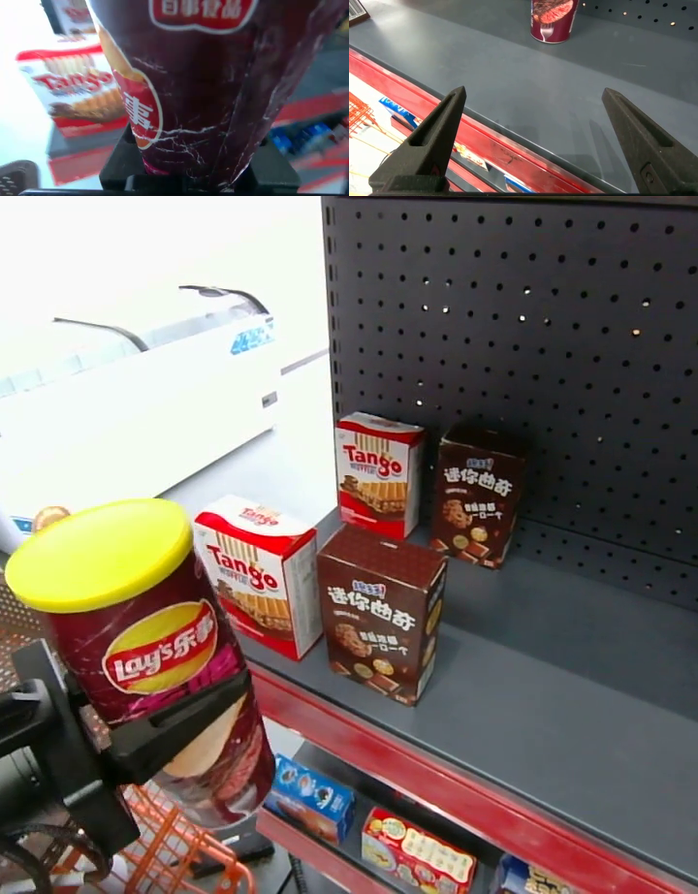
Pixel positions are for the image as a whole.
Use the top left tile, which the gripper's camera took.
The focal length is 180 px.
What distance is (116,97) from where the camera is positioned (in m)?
0.238

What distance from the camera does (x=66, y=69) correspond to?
0.192m

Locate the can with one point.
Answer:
(218, 82)

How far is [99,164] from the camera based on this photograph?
0.263 m

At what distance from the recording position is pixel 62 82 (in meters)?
0.200
